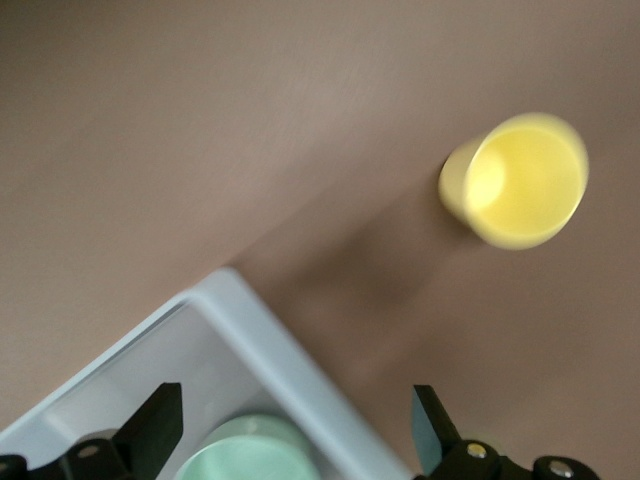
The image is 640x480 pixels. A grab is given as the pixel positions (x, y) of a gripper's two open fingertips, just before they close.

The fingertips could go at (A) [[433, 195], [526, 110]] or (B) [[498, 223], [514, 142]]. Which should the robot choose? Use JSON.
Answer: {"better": "A", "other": "too_narrow"}

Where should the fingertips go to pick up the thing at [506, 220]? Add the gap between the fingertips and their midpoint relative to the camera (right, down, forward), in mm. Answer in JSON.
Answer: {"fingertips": [[492, 243], [520, 120]], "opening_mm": 90, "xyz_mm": [133, -44, 281]}

